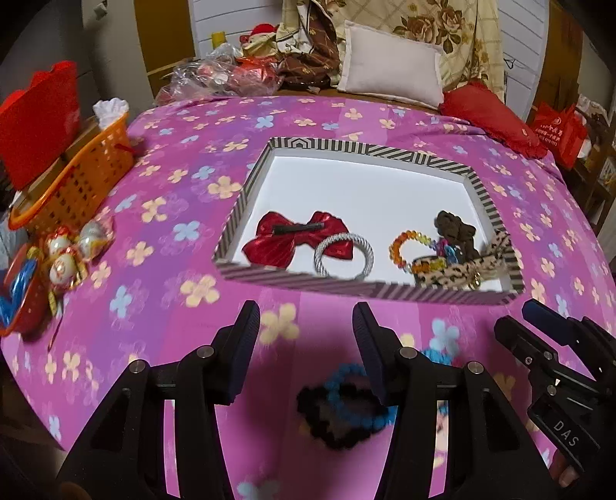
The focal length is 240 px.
The depth of the pink floral sheet at pixel 162,239 is 27 centimetres.
The depth of the red bow clip at pixel 300,240 is 25 centimetres.
The depth of the leopard-print bow at pixel 462,269 is 21 centimetres.
The depth of the brown scrunchie at pixel 456,229 is 24 centimetres.
The depth of the surface at 224,116 is 50 centimetres.
